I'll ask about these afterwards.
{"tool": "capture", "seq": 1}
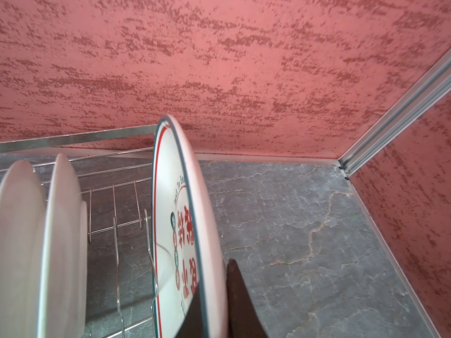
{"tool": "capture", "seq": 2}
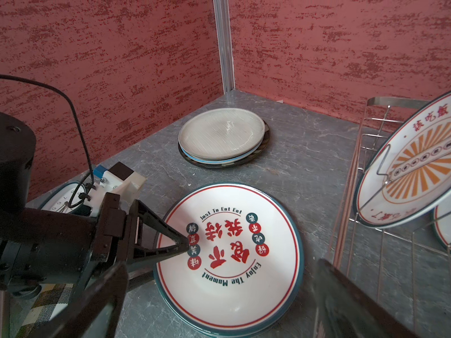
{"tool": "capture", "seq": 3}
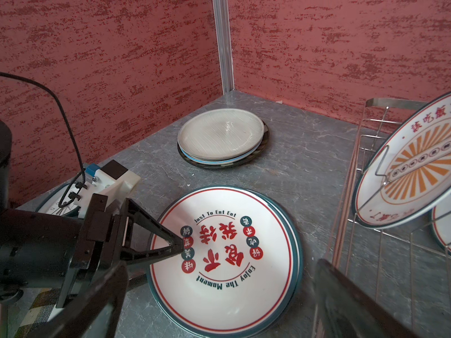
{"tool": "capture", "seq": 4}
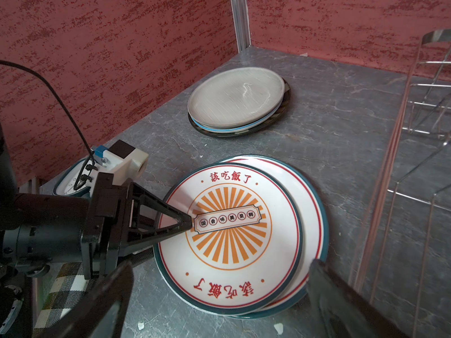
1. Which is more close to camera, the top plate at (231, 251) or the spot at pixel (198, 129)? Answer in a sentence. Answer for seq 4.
Between the top plate at (231, 251) and the spot at pixel (198, 129), the one that comes first in depth is the top plate at (231, 251).
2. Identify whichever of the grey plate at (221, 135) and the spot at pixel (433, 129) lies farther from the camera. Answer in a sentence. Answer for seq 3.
Between the grey plate at (221, 135) and the spot at pixel (433, 129), the object deeper in the scene is the grey plate at (221, 135).
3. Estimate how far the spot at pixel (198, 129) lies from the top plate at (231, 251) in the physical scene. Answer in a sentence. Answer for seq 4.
distance from the top plate at (231, 251) to the spot at pixel (198, 129) is roughly 23.6 centimeters
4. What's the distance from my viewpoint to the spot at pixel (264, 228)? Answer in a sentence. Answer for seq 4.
From the lens, the spot at pixel (264, 228) is about 24.2 centimeters away.
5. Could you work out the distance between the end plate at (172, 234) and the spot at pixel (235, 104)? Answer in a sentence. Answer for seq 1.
The segment joining the end plate at (172, 234) and the spot at pixel (235, 104) has a length of 22.6 centimeters.
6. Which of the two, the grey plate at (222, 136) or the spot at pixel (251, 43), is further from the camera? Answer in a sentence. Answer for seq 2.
Between the grey plate at (222, 136) and the spot at pixel (251, 43), the one lying at greater depth is the spot at pixel (251, 43).
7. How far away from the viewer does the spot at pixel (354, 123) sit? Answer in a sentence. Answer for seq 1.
Looking through the camera, the spot at pixel (354, 123) is about 40.9 centimeters away.
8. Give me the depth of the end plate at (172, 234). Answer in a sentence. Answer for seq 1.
The estimated depth of the end plate at (172, 234) from the camera is 17.4 centimeters.
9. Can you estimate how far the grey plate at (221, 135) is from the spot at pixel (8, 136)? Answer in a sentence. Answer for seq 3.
A straight line from the spot at pixel (8, 136) to the grey plate at (221, 135) would be 36.9 centimeters long.
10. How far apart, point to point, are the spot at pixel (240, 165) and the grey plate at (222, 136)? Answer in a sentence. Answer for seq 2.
Taking depth into account, the spot at pixel (240, 165) and the grey plate at (222, 136) are 8.6 centimeters apart.
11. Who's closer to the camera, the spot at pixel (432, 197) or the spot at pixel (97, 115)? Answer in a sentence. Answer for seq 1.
Between the spot at pixel (432, 197) and the spot at pixel (97, 115), the one closer to the camera is the spot at pixel (97, 115).
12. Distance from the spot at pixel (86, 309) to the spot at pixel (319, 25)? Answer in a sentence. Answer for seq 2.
Taking depth into account, the spot at pixel (319, 25) and the spot at pixel (86, 309) are 59.4 centimeters apart.
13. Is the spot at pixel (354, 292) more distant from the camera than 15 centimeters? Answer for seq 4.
No
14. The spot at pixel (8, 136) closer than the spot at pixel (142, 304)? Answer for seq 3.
Yes
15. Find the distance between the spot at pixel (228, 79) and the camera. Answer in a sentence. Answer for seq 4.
The z-distance from the camera to the spot at pixel (228, 79) is 45.8 centimeters.
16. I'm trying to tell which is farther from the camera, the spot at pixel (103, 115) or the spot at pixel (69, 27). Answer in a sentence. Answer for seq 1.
Depth comparison of the spot at pixel (103, 115) and the spot at pixel (69, 27): the farther is the spot at pixel (103, 115).
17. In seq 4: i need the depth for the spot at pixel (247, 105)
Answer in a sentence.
The spot at pixel (247, 105) is at a depth of 39.5 centimeters.
